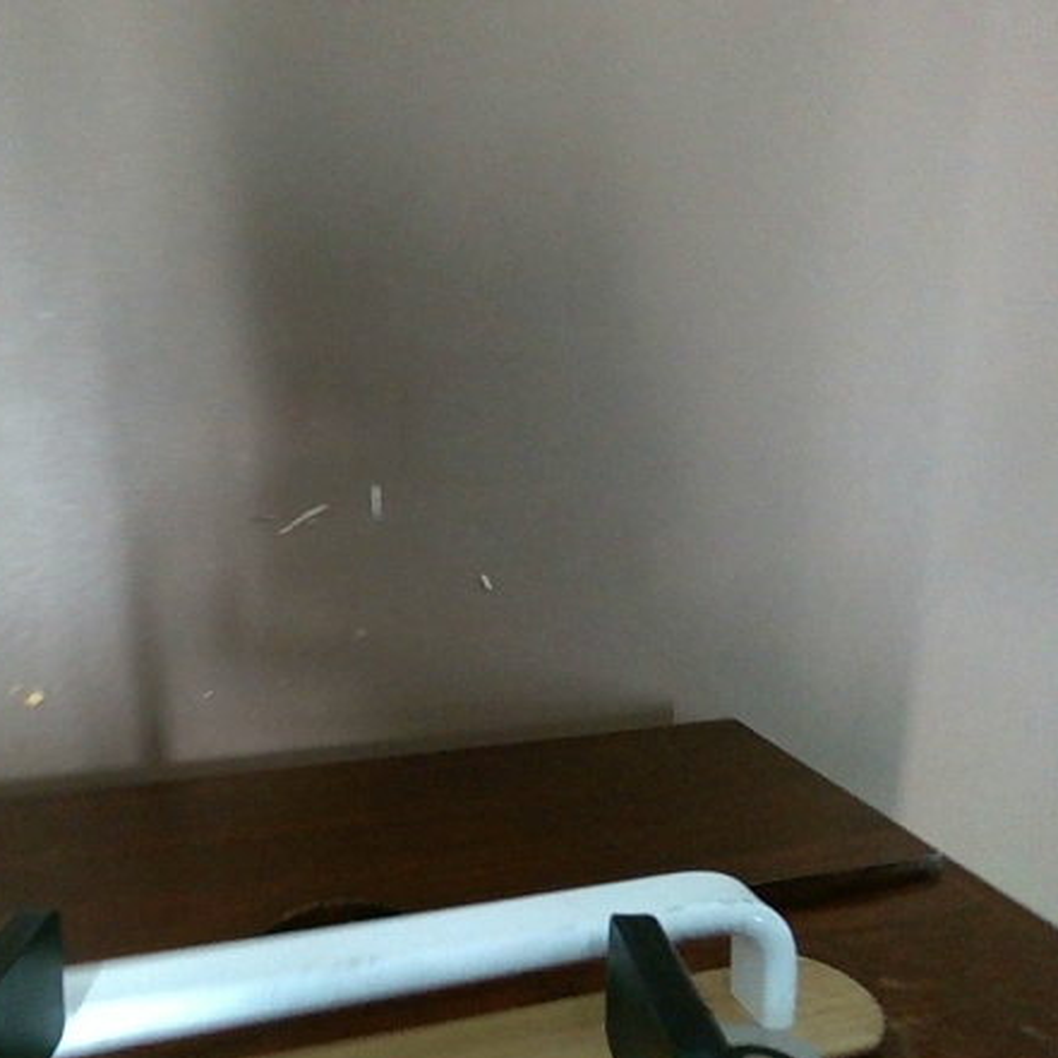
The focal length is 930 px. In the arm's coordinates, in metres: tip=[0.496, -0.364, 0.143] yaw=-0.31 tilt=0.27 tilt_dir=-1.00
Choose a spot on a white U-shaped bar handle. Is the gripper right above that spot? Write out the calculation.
White U-shaped bar handle: pixel (157, 996)
Where the gripper would land: (337, 937)
Gap right in the picture ≈ -0.032 m
Gap up in the picture ≈ -0.003 m
Picture right, in the arm's axes = (cos(yaw), sin(yaw)) = (cos(-0.31), sin(-0.31)) = (0.952, -0.305)
Picture up, in the arm's axes = (-sin(yaw), cos(yaw)) = (0.305, 0.952)
Move = gap right * picture right + gap up * picture up = -0.032 * (0.952, -0.305) + (-0.003) * (0.305, 0.952) = (-0.031, 0.007) m
New position = tip + move = (0.496, -0.364) + (-0.031, 0.007) = (0.465, -0.357) m
Length of the move = sqrt((-0.031)^2 + 0.007^2) = 0.032 m
Lined up (within 0.02 m)? 0.032 >= 0.02, so no
